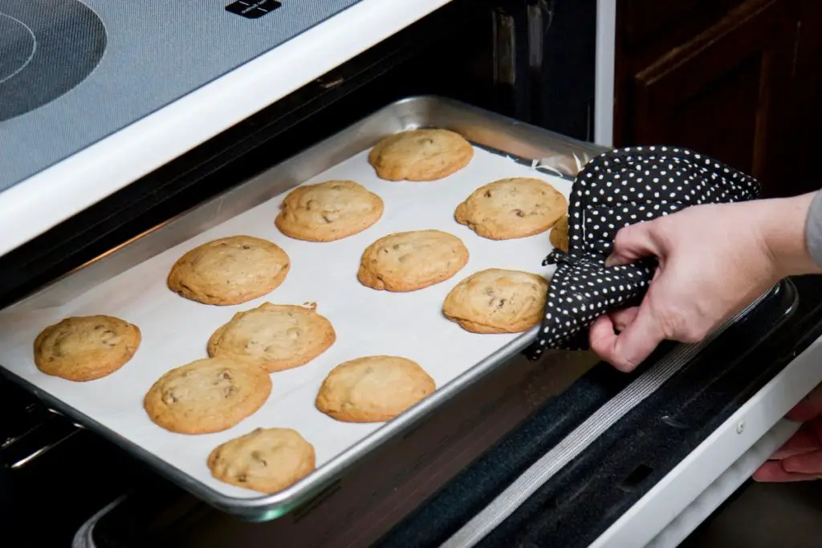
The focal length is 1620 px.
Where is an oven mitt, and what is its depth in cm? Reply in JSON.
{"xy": [613, 210], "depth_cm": 105.0}
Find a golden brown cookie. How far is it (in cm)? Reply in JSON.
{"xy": [207, 395], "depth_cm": 101.4}
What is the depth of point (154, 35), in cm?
98.0
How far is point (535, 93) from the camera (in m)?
1.255
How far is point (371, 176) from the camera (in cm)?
124.7
